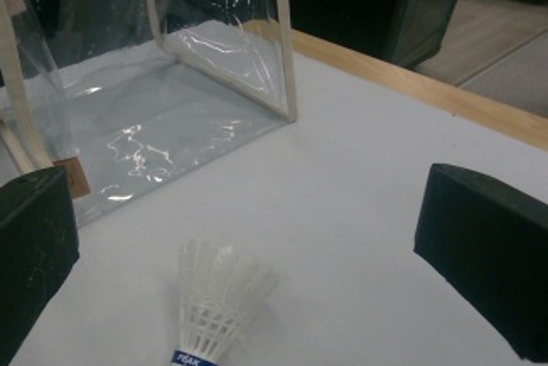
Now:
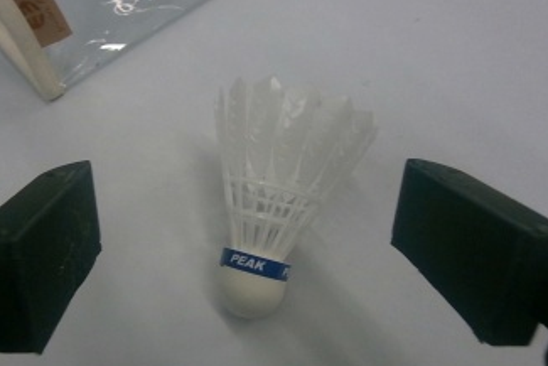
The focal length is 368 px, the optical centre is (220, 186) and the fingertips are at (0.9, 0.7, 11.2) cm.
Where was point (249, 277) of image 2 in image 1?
out of view
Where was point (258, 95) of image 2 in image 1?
[203, 250]
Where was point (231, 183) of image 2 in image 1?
[184, 304]
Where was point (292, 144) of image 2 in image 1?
[220, 281]
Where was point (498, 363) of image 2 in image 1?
out of view
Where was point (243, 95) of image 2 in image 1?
[194, 249]
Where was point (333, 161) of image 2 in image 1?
[246, 295]
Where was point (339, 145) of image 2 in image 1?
[250, 285]
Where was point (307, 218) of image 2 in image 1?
[231, 331]
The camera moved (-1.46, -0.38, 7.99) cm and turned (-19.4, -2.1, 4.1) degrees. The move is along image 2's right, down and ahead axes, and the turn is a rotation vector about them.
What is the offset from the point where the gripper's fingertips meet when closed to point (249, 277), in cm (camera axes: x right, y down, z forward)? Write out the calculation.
In image 1: out of view, so can't triangulate
Estimated depth ≈ 12.5 cm
Right of the camera = (x − centre x) × depth / focal length = (249 − 220) × 12.5 / 368 = 1.0 cm
Down from the camera = (y − centre y) × depth / focal length = (277 − 186) × 12.5 / 368 = 3.1 cm
From the fingertips = (right, down, depth) − fingertips = (1.0, 3.1, 12.5) − (0.9, 0.7, 11.2) = (0.1, 2.4, 1.3) cm
Between the fingers? no
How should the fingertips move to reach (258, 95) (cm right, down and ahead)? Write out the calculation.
In image 1: (203, 250)
Lens distortion: small
Without the rotation = (203, 250) rotated by (19.4, 2.1, -4.1) degrees = (217, 125)
Shift in x = 217 − 258 = -41 px
Pixels from centre = 217 − 220 = -3 px
Depth = (focal length × move right − pixels from centre × move ahead) / shift = (368 × (-1.46) − (-3) × 7.99) / (-41) = (-537.28 − (-23.97)) / (-41) = -513.31 / (-41) = 12.5 cm
Right of the camera = (x − centre x) × depth / focal length = (258 − 220) × 12.5 / 368 = 1.3 cm
Down from the camera = (y − centre y) × depth / focal length = (95 − 186) × 12.5 / 368 = -3.1 cm
From the fingertips = (right, down, depth) − fingertips = (1.3, -3.1, 12.5) − (0.9, 0.7, 11.2) = (0.4, -3.8, 1.3) cm
Between the fingers? no
